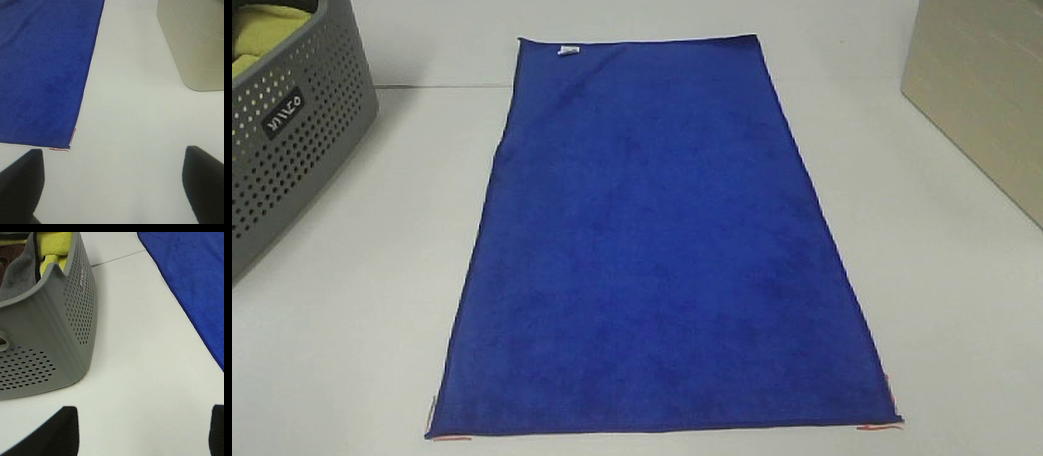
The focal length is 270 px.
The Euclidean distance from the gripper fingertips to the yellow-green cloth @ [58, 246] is 44.2 cm.
